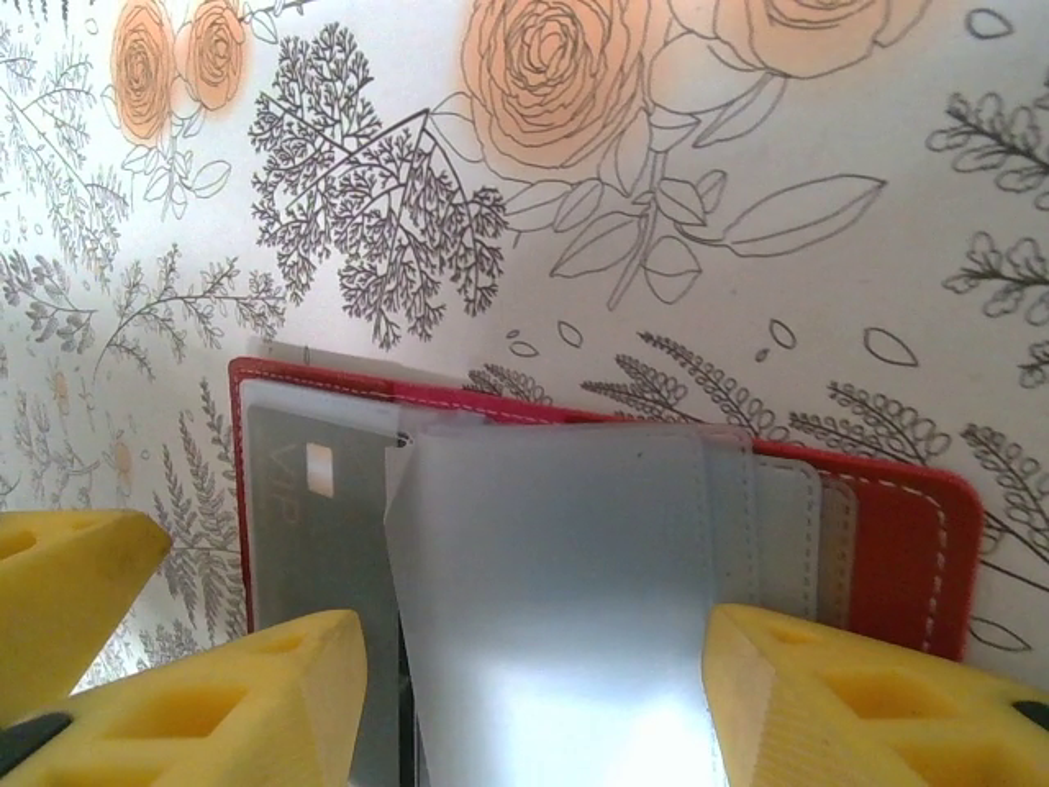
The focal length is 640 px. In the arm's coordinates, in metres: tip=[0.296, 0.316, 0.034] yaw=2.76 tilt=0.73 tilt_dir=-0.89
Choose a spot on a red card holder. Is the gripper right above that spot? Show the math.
Red card holder: pixel (920, 515)
Spot straight below the gripper: (562, 621)
Offset right in the picture ≈ 0.046 m
Offset up in the picture ≈ 0.020 m
Picture right, in the arm's axes = (cos(yaw), sin(yaw)) = (cos(2.76), sin(2.76)) = (-0.928, 0.372)
Picture up, in the arm's axes = (-sin(yaw), cos(yaw)) = (-0.372, -0.928)
Move = offset right * picture right + offset up * picture up = 0.046 * (-0.928, 0.372) + 0.020 * (-0.372, -0.928) = (-0.050, -0.001) m
Goal = tip + move = (0.296, 0.316) + (-0.050, -0.001) = (0.246, 0.315) m
Length of the move = sqrt((-0.050)^2 + (-0.001)^2) = 0.050 m
Lined up (within 0.02 m)? 0.050 >= 0.02, so no
